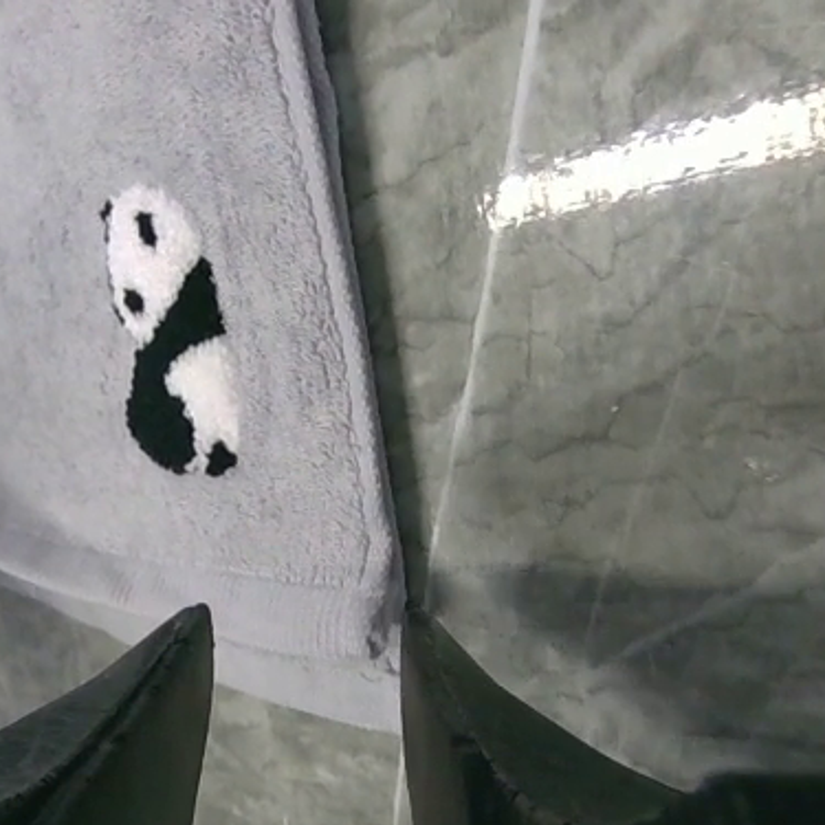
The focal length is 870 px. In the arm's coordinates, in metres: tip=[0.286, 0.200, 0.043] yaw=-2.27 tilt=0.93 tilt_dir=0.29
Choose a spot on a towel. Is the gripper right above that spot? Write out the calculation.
Towel: pixel (93, 188)
Spot straight below the gripper: (428, 574)
Offset right in the picture ~ -0.102 m
Offset up in the picture ~ 0.067 m
Picture right, in the arm's axes = (cos(yaw), sin(yaw)) = (cos(-2.27), sin(-2.27)) = (-0.644, -0.765)
Picture up, in the arm's axes = (-sin(yaw), cos(yaw)) = (0.765, -0.644)
Move = offset right * picture right + offset up * picture up = -0.102 * (-0.644, -0.765) + 0.067 * (0.765, -0.644) = (0.117, 0.035) m
New position = tip + move = (0.286, 0.200) + (0.117, 0.035) = (0.403, 0.235) m
Distance to move = sqrt(0.117**2 + 0.035**2) = 0.122 m
Lined up (within 0.02 m)? 0.122 >= 0.02, so no
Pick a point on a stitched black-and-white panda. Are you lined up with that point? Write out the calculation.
Stitched black-and-white panda: pixel (181, 405)
Spot straight below the gripper: (428, 574)
Offset right in the picture ~ -0.071 m
Offset up in the picture ~ 0.020 m
Picture right, in the arm's axes = (cos(yaw), sin(yaw)) = (cos(-2.27), sin(-2.27)) = (-0.644, -0.765)
Picture up, in the arm's axes = (-sin(yaw), cos(yaw)) = (0.765, -0.644)
Move = offset right * picture right + offset up * picture up = -0.071 * (-0.644, -0.765) + 0.020 * (0.765, -0.644) = (0.061, 0.041) m
New position = tip + move = (0.286, 0.200) + (0.061, 0.041) = (0.347, 0.241) m
Distance to move = sqrt(0.061**2 + 0.041**2) = 0.073 m
Lined up (within 0.02 m)? 0.073 >= 0.02, so no
